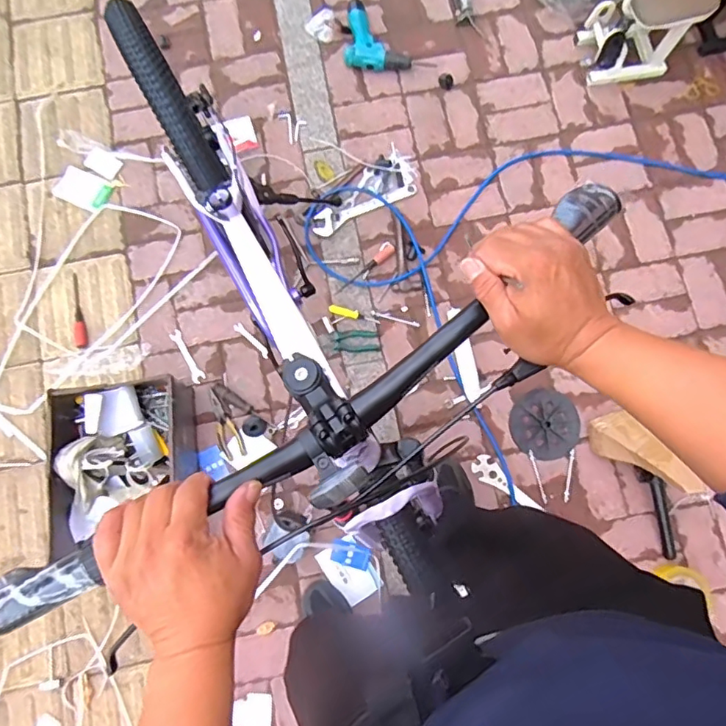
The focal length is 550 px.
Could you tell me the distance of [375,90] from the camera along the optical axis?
151.8 centimetres

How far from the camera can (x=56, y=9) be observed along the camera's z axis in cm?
159.5

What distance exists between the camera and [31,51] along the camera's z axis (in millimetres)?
1566

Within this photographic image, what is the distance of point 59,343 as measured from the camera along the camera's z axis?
1385 mm

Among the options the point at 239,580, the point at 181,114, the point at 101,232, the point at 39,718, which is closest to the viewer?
the point at 239,580

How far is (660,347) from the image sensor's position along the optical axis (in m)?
0.394

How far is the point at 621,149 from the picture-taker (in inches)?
57.84

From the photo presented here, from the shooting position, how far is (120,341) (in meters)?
1.389

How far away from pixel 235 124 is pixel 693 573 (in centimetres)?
159.3

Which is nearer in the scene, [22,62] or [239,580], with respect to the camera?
[239,580]

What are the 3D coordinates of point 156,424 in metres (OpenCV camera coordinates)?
(-0.486, 0.145, 1.299)

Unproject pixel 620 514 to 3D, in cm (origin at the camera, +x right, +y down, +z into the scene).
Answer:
(60.3, 35.5, 128.8)

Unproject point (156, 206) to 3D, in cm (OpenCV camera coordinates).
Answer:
(-55.0, -41.5, 146.3)

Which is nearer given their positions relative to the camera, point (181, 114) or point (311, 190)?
point (181, 114)

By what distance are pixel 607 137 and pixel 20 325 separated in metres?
1.612

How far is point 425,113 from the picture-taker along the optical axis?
4.922 feet

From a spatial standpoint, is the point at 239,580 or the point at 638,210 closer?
the point at 239,580

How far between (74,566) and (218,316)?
102.0 cm

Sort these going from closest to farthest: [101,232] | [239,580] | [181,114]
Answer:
1. [239,580]
2. [181,114]
3. [101,232]

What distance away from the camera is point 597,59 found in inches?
57.67

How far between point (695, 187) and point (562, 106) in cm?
40.7

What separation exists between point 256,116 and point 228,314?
56.8 cm

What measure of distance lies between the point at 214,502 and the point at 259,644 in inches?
38.46
